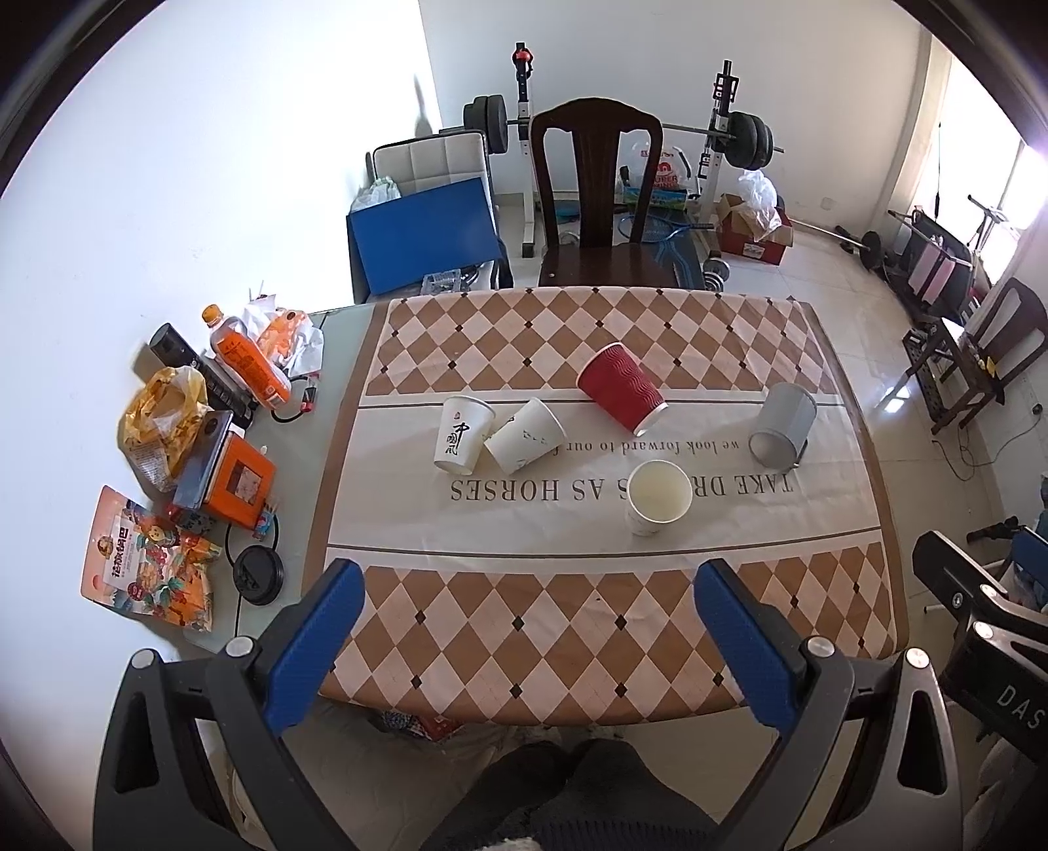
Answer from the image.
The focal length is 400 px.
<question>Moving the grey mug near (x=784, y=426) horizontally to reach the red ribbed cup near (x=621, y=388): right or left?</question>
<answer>left</answer>
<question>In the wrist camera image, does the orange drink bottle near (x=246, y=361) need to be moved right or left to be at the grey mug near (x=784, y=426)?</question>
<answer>right</answer>
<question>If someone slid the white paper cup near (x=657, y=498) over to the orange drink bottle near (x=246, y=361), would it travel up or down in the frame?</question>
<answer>up</answer>
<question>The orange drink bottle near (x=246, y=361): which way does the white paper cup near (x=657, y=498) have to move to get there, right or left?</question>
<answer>left</answer>
